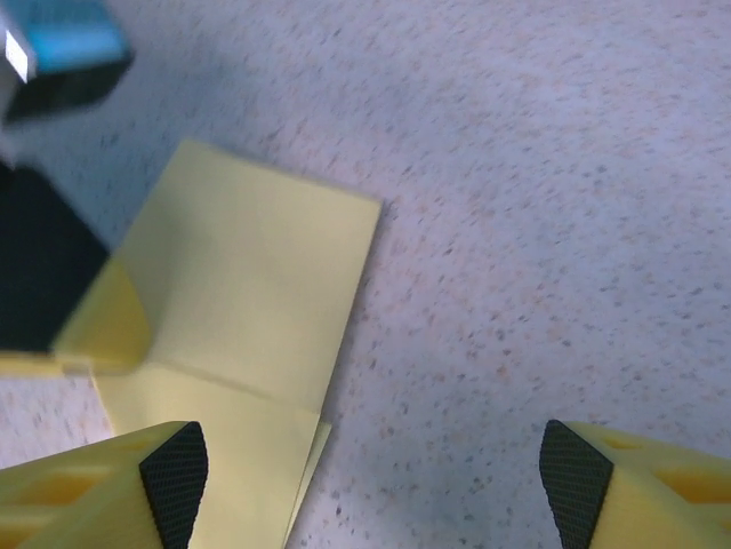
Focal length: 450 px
- Tell me how far into the scene the surface at x=25, y=387 sits, measured from the camera. A rough figure will do.
- 188 mm from the camera.
- Tell me how far into the scene the paper at x=252, y=276 sits, measured from the camera. A rough figure will do.
- 206 mm from the camera.
- Tell me how far into the scene the surface at x=472, y=292 sits, measured from the camera. A rough figure will do.
- 201 mm from the camera.
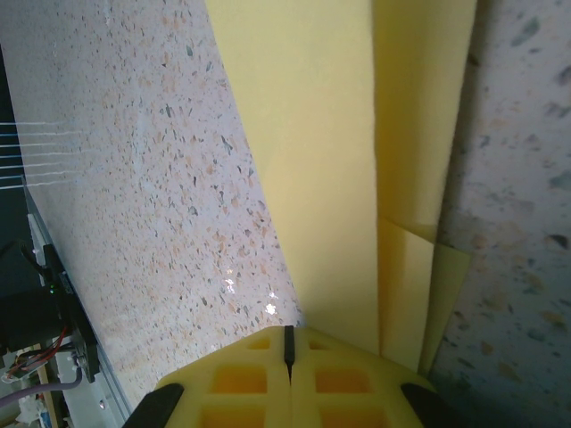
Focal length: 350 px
- Tell me how far into the scene the paper at x=312, y=160 sits, measured from the camera. A rough figure will do.
- 77 mm from the camera.
- Tell me how far into the scene the surface at x=186, y=45 sits, measured from the camera. A rough figure will do.
- 112 mm from the camera.
- Tell me how far into the scene the surface at x=167, y=392 sits, measured from the camera. A rough figure will do.
- 61 mm from the camera.
